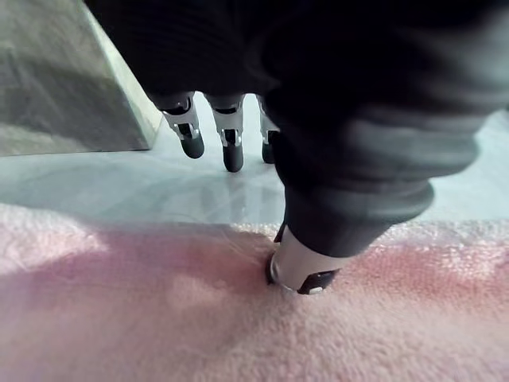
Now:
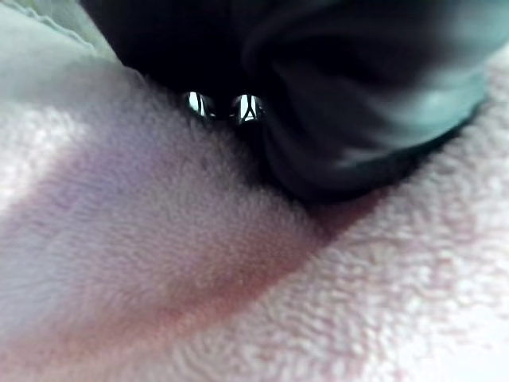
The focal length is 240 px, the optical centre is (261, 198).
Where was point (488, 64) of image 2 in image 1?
out of view
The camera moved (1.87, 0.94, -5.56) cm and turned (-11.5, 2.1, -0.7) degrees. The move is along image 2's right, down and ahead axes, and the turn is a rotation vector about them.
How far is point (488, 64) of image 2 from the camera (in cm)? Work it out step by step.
Same point in image 1: out of view, so can't triangulate
Depth by eye ≈ 7.0 cm
